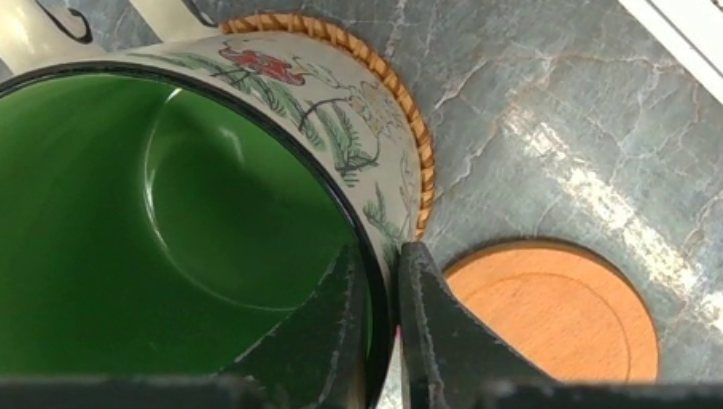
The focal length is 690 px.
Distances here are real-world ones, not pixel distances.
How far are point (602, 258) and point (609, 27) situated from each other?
80mm

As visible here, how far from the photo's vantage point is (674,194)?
233 mm

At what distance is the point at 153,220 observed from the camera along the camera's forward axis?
0.202 metres

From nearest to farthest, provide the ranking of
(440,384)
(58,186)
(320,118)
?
(440,384) < (320,118) < (58,186)

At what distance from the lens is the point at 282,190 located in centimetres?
20.3

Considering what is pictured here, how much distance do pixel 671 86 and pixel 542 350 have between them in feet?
0.337

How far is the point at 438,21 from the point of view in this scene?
0.752ft

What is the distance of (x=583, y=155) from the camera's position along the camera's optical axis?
234 mm

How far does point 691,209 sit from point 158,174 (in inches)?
6.95

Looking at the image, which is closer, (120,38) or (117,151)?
(117,151)

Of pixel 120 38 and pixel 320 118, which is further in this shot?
pixel 120 38

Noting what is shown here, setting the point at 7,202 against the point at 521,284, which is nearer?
the point at 7,202

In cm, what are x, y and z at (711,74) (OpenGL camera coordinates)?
(11.7, 4.4, -22.2)

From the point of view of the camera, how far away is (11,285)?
163 mm

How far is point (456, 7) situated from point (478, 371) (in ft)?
0.561

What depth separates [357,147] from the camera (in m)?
0.151

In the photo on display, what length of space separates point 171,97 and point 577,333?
0.159 m

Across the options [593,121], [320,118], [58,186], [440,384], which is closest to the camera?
[440,384]

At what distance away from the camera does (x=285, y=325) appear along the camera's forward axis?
0.323ft

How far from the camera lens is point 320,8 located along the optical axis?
0.233 m

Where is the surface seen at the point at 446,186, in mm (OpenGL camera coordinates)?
(30, 6, -243)

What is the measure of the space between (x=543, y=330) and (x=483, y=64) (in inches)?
3.81

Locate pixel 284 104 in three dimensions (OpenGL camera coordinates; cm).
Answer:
(-1.5, 2.0, -13.5)
